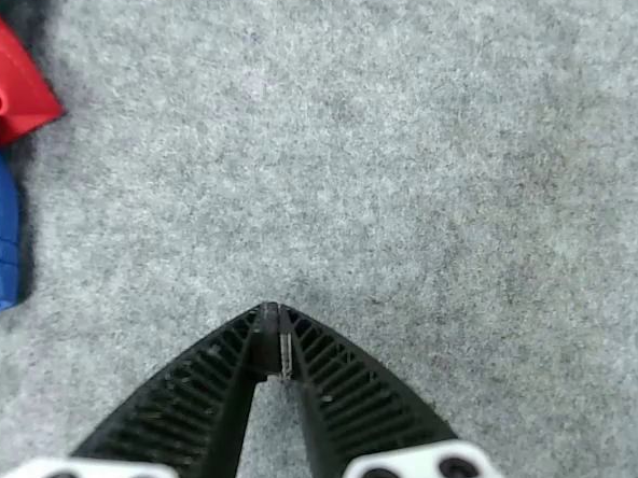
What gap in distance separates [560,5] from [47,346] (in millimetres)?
185

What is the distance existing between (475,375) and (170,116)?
4.60 inches

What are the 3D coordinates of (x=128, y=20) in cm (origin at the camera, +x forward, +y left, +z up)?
(14.6, 5.7, 6.6)

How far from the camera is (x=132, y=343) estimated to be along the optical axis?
13.6 cm

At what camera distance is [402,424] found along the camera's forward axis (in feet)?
0.291

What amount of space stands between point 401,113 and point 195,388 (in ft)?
0.326

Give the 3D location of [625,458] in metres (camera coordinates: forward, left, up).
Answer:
(0.144, -0.088, -0.063)

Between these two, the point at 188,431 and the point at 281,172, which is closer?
the point at 188,431

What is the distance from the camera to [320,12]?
151 millimetres

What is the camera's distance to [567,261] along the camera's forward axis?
0.489ft

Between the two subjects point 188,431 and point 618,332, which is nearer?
point 188,431

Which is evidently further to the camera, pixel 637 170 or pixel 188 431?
pixel 637 170

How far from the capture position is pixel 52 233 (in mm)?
138

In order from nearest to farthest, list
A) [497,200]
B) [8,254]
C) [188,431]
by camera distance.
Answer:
[188,431] < [8,254] < [497,200]

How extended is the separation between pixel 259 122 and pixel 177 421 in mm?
90

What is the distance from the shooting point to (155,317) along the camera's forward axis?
0.138 meters

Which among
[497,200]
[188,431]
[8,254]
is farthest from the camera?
[497,200]

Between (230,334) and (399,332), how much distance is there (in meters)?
0.052

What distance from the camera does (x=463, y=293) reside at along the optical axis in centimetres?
14.6

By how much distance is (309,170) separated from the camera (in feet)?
0.479

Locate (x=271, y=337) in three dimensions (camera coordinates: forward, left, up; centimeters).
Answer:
(11.9, 1.2, -2.4)

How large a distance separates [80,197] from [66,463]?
0.284 ft

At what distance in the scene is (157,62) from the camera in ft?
0.477
